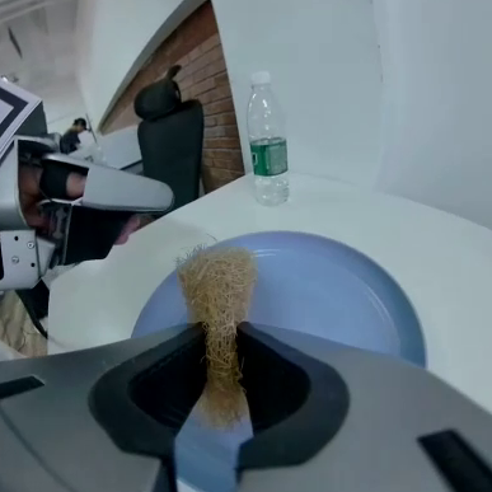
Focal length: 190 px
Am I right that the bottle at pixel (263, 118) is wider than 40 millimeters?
yes
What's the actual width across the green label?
The physical width of the green label comes out to 58 millimeters.
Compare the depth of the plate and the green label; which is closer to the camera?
Out of the plate and the green label, closest to the camera is the plate.
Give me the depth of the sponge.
The camera's distance to the sponge comes out to 101 millimeters.
